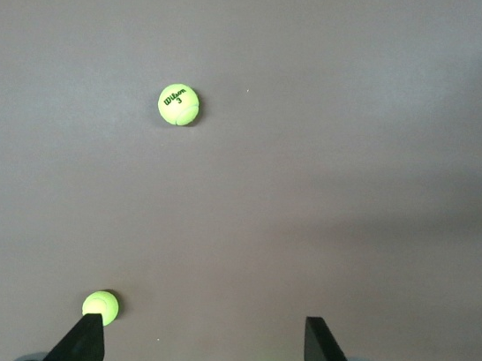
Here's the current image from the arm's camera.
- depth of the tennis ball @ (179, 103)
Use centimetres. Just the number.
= 56
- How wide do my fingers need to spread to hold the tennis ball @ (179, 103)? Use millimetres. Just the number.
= 67
